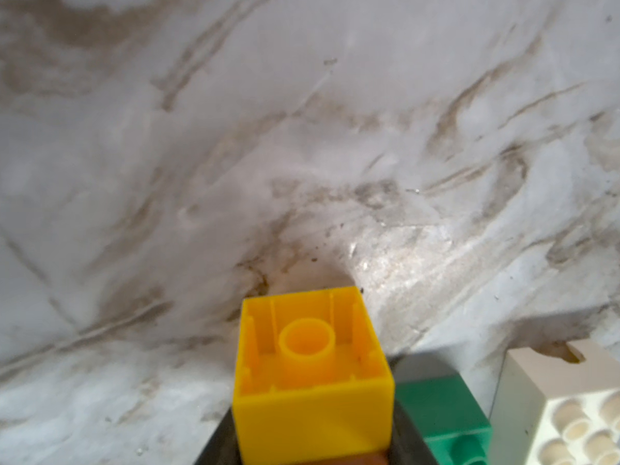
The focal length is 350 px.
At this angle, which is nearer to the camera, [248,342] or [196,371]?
[248,342]

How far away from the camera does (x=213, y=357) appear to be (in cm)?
10.3

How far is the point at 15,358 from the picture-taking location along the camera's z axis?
0.311 feet

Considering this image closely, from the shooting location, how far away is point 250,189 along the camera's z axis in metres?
0.08

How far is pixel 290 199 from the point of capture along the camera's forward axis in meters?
0.09

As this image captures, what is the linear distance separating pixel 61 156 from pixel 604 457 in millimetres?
173

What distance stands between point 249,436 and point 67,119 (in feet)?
0.23

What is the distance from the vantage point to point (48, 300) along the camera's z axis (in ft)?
0.29

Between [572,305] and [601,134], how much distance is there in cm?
5.3

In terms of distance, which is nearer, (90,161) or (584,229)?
(90,161)

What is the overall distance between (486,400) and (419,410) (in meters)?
0.04

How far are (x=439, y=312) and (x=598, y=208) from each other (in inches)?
2.08

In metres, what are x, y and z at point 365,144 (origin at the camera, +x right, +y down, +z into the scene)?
(0.013, -0.020, 0.082)

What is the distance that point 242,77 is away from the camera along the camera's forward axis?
7.3 cm

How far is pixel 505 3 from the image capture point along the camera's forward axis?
73 mm

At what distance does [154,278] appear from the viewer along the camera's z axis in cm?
9.0

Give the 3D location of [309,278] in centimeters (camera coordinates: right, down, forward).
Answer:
(0.0, 1.2, 9.5)

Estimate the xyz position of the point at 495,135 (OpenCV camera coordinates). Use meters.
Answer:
(0.046, -0.023, 0.085)

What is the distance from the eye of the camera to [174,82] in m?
0.07

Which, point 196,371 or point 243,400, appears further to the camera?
point 196,371
